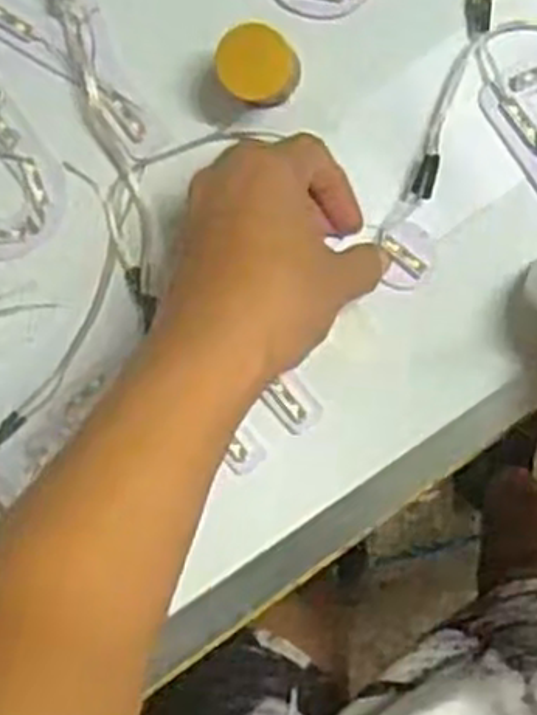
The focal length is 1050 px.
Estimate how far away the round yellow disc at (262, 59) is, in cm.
48.1
